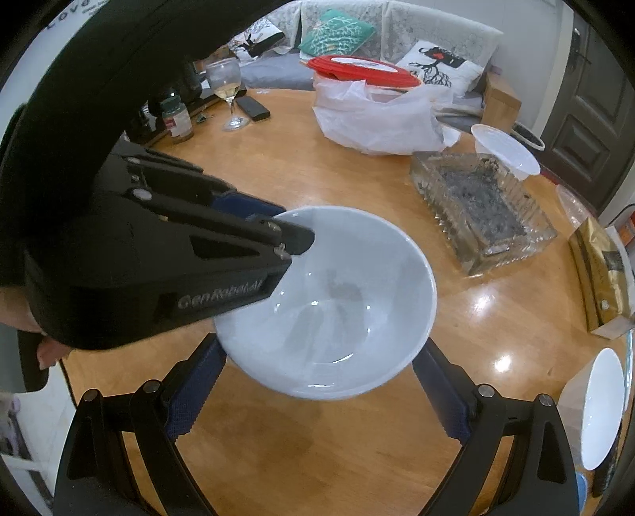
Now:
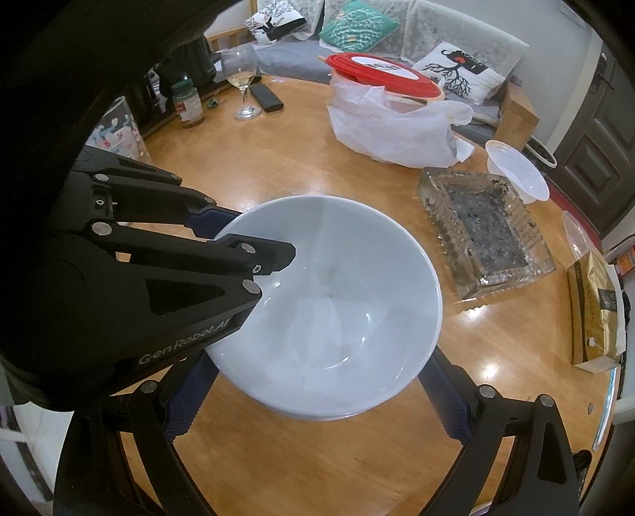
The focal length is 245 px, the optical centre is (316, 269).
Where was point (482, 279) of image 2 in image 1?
[486, 249]
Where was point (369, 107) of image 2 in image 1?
[353, 101]
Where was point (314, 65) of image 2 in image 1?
[296, 77]
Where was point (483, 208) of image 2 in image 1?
[476, 188]
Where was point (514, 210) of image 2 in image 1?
[508, 185]
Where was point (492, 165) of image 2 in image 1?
[480, 147]
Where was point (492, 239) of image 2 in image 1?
[490, 215]
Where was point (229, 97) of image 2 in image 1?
[217, 111]
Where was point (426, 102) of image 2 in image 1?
[407, 90]
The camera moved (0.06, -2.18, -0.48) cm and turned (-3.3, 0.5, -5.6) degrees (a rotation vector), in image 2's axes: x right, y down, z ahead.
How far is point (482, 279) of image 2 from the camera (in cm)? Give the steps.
Match in image 1: (486, 249)
Lens distortion: too large to triangulate
Depth ~ 17.9 cm
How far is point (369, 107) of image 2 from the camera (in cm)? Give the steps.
Match in image 1: (353, 101)
Lens distortion: too large to triangulate
Depth ~ 23.2 cm
